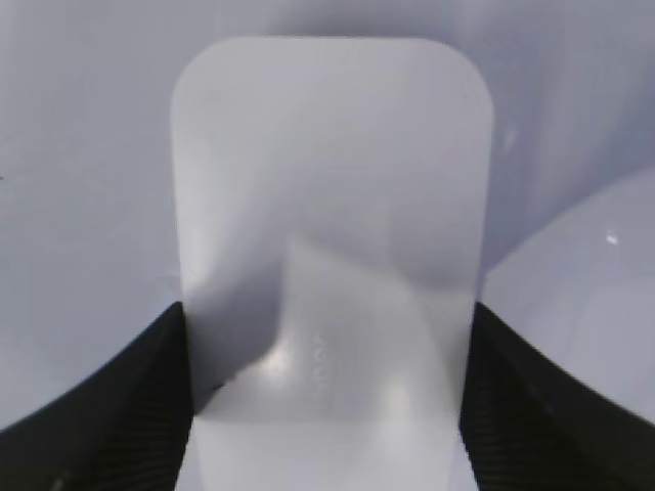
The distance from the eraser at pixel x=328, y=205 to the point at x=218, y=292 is 29 millimeters.
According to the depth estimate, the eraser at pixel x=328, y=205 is 98 millimeters from the camera.
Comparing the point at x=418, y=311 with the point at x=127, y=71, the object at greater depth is the point at x=127, y=71.
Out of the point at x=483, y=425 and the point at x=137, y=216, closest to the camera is the point at x=483, y=425.
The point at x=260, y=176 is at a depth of 97 millimeters.
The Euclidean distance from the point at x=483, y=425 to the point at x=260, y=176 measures 65 millimeters.
